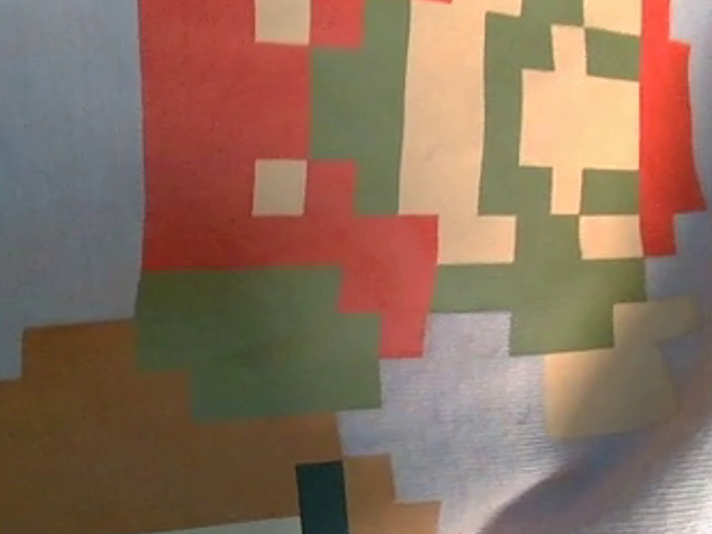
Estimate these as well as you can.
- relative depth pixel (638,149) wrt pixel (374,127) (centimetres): 3.1
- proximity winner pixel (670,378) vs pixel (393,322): pixel (393,322)
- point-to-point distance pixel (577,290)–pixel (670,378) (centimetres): 2.4
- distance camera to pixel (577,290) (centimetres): 13.5
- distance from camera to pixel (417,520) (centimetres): 11.9
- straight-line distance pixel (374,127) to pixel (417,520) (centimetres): 5.5
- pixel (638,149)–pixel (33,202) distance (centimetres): 9.5
